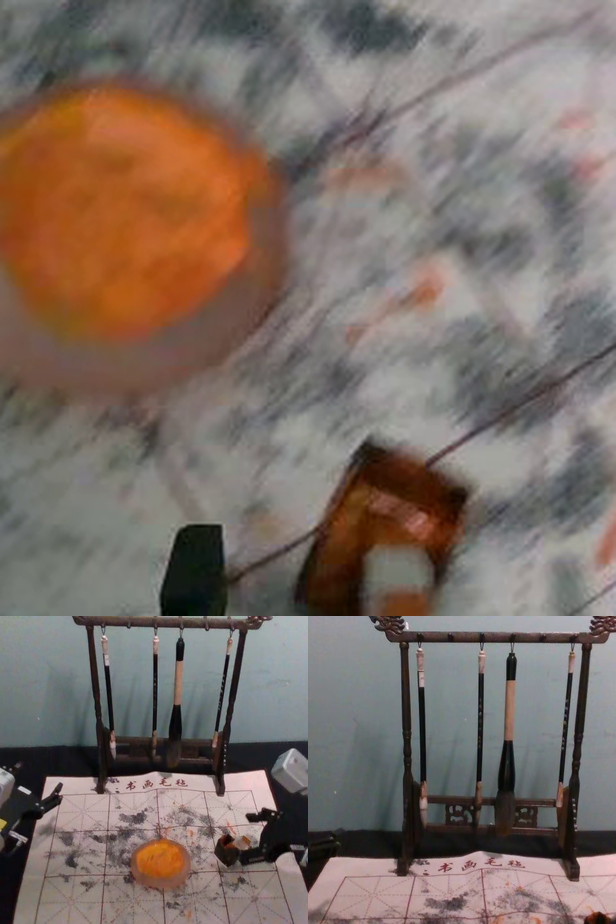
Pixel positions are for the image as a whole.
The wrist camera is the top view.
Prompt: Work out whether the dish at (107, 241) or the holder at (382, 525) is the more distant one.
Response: The dish

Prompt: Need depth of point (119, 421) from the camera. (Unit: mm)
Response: ~257 mm

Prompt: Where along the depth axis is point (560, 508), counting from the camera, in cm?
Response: ~24.8 cm

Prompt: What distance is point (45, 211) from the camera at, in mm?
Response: ~272 mm

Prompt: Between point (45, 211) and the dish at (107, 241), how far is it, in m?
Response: ~0.020 m

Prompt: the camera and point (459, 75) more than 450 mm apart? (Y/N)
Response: N

